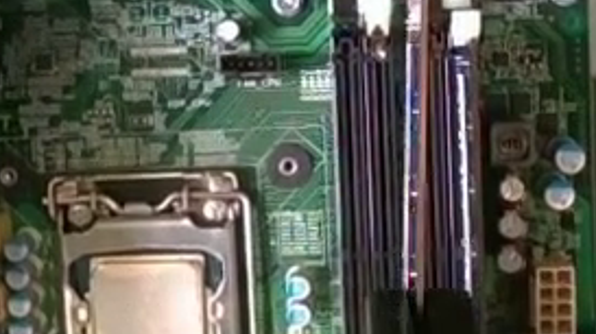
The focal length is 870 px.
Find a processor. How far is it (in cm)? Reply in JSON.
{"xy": [142, 313], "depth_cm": 22.6}
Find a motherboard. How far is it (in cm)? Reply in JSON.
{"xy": [201, 142], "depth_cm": 22.8}
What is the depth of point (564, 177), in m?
0.223
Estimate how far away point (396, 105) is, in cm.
22.1
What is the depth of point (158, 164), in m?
0.229
